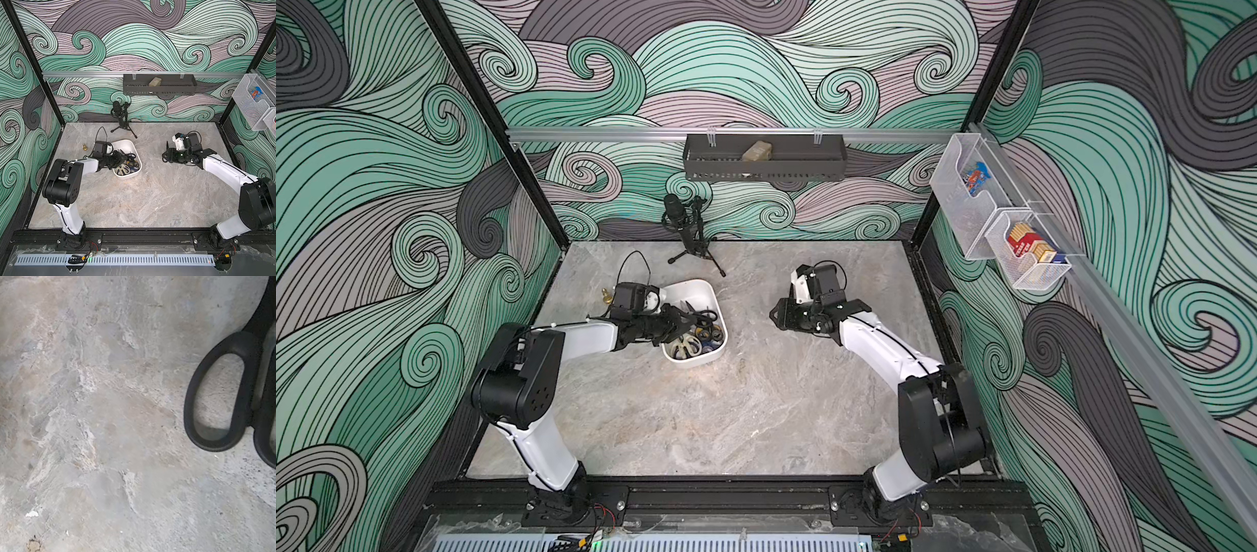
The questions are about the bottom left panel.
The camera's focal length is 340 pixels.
Q1. Find the distance between the surface at (102, 293) and the camera. Measure in centimeters.
A1. 23.9 centimeters

Q2. How far is the surface at (147, 387) from me, looking through this camera in centimeters?
A2. 22.6 centimeters

Q3. What's the 3D distance the surface at (99, 494) to the surface at (184, 461) in centimeters?
A3. 6.0 centimeters

Q4. What is the distance between the camera and the surface at (250, 387) in centimeters?
A4. 20.2 centimeters

Q5. In three-dimensional space, how far apart are the surface at (91, 354) and the surface at (102, 293) in centimeters?
A5. 4.1 centimeters

